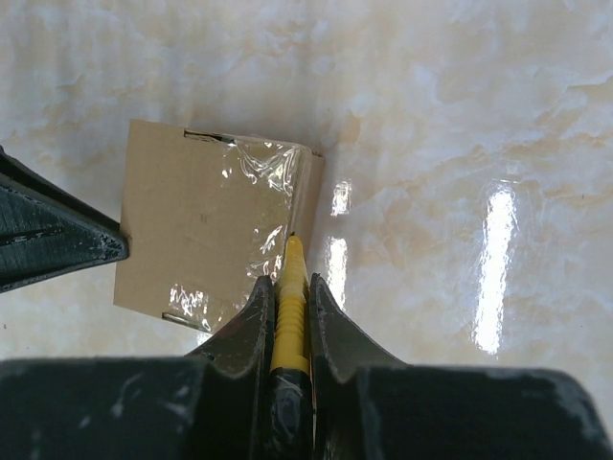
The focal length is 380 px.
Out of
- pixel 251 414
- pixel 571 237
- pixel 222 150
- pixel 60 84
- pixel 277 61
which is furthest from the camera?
pixel 60 84

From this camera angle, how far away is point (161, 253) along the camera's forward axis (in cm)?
21.5

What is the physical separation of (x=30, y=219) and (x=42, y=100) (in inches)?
6.17

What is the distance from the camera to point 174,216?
209 millimetres

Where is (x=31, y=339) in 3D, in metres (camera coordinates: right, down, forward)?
(-0.242, 0.094, 0.327)

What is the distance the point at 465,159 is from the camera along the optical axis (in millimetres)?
226

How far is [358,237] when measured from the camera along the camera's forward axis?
24.7 centimetres

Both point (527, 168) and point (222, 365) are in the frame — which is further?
point (527, 168)

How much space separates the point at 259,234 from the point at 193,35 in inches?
6.18

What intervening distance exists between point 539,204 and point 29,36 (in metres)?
0.383

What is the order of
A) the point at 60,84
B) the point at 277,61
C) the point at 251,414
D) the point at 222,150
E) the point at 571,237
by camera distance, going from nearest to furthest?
the point at 251,414
the point at 222,150
the point at 571,237
the point at 277,61
the point at 60,84

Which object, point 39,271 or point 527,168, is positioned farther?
point 527,168

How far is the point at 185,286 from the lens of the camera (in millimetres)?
213

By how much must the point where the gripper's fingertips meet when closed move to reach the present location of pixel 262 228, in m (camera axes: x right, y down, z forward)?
(-0.019, -0.023, 0.048)

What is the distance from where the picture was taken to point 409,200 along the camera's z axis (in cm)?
23.6

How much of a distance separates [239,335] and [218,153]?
0.131 metres

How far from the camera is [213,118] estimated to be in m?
0.260

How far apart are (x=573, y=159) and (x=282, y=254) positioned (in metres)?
0.174

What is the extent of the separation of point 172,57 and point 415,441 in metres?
0.290

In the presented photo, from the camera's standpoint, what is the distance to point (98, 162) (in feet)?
0.941

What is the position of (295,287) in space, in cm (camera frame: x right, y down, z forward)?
(-0.4, 1.9, 13.1)

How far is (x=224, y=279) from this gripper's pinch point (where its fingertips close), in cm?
7.1

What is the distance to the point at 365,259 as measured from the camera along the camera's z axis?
0.248m

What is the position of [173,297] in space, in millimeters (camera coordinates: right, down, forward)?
(-77, 37, 216)

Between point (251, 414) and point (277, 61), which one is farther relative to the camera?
point (277, 61)

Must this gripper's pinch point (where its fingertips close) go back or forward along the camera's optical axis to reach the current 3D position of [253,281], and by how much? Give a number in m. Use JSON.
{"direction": "forward", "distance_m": 0.053}

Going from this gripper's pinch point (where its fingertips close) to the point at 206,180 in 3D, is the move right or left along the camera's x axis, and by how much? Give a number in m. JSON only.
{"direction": "left", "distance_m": 0.050}
